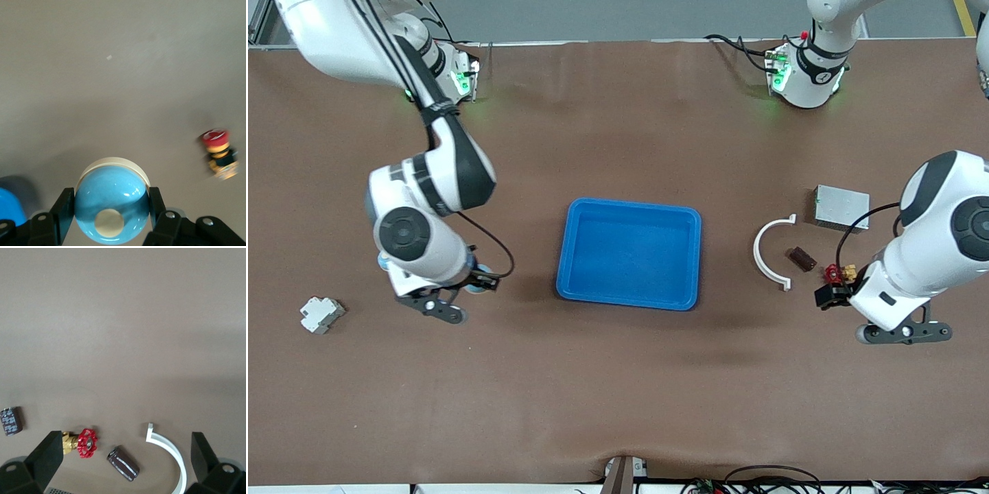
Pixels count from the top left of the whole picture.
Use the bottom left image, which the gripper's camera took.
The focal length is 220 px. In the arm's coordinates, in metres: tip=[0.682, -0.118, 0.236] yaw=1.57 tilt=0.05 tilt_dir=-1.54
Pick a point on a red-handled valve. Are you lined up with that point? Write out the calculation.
Red-handled valve: pixel (83, 444)
Spot straight below the gripper: (141, 383)
Gap right in the image ≈ -0.101 m
Gap up in the image ≈ -0.099 m
Image right, in the arm's axes = (cos(yaw), sin(yaw)) = (cos(1.57), sin(1.57)) = (0.001, 1.000)
Image up, in the arm's axes = (-sin(yaw), cos(yaw)) = (-1.000, 0.001)
Move = gap right · image right + gap up · image up = -0.101 · (0.001, 1.000) + (-0.099) · (-1.000, 0.001) = (0.099, -0.101) m
Target = tip + move = (0.682, -0.118) + (0.099, -0.101) = (0.781, -0.219) m
Distance to move = √(0.099² + (-0.101)²) = 0.141 m
Lined up (within 0.02 m)? 0.141 ≥ 0.02, so no
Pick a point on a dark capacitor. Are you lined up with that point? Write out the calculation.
Dark capacitor: pixel (123, 463)
Spot straight below the gripper: (141, 383)
Gap right in the image ≈ -0.035 m
Gap up in the image ≈ -0.147 m
Image right, in the arm's axes = (cos(yaw), sin(yaw)) = (cos(1.57), sin(1.57)) = (0.001, 1.000)
Image up, in the arm's axes = (-sin(yaw), cos(yaw)) = (-1.000, 0.001)
Move = gap right · image right + gap up · image up = -0.035 · (0.001, 1.000) + (-0.147) · (-1.000, 0.001) = (0.147, -0.035) m
Target = tip + move = (0.682, -0.118) + (0.147, -0.035) = (0.829, -0.153) m
Distance to move = √(0.147² + (-0.035)²) = 0.151 m
Lined up (within 0.02 m)? 0.151 ≥ 0.02, so no
